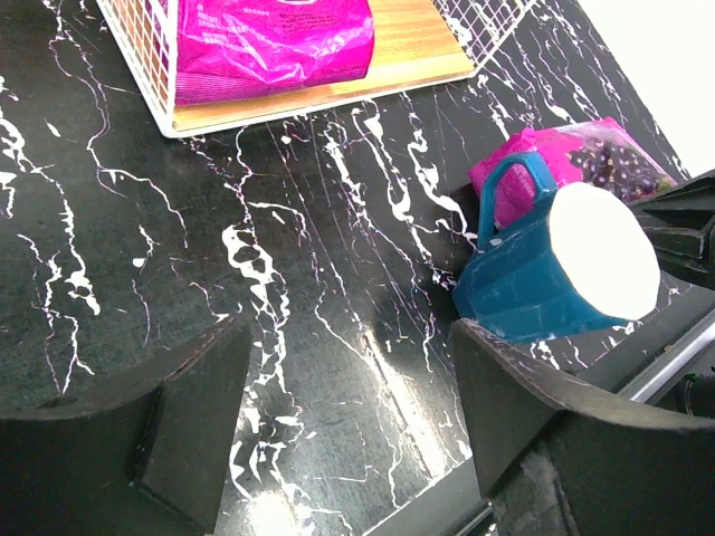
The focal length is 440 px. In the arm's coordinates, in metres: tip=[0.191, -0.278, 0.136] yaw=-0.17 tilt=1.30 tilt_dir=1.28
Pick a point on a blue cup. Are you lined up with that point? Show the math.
Blue cup: pixel (515, 289)
Going straight down, the gripper lands at: (269, 382)
Error right in the image ≈ 0.123 m
Error up in the image ≈ 0.052 m
Image right, in the arm's axes = (cos(yaw), sin(yaw)) = (cos(-0.17), sin(-0.17)) = (0.986, -0.169)
Image up, in the arm's axes = (-sin(yaw), cos(yaw)) = (0.169, 0.986)
Move = error right × image right + error up × image up = 0.123 × (0.986, -0.169) + 0.052 × (0.169, 0.986) = (0.130, 0.030) m
New position = tip + move = (0.191, -0.278) + (0.130, 0.030) = (0.321, -0.248) m
Length of the move = √(0.130² + 0.030²) = 0.133 m
Lined up (within 0.02 m)? 0.133 ≥ 0.02, so no
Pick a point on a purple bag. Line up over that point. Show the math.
Purple bag: pixel (244, 49)
Going straight down, the gripper lands at: (269, 382)
Error right in the image ≈ -0.047 m
Error up in the image ≈ 0.181 m
Image right, in the arm's axes = (cos(yaw), sin(yaw)) = (cos(-0.17), sin(-0.17)) = (0.986, -0.169)
Image up, in the arm's axes = (-sin(yaw), cos(yaw)) = (0.169, 0.986)
Move = error right × image right + error up × image up = -0.047 × (0.986, -0.169) + 0.181 × (0.169, 0.986) = (-0.016, 0.186) m
New position = tip + move = (0.191, -0.278) + (-0.016, 0.186) = (0.175, -0.092) m
Length of the move = √((-0.016)² + 0.186²) = 0.187 m
Lined up to begin with (within 0.02 m)? 0.187 ≥ 0.02, so no
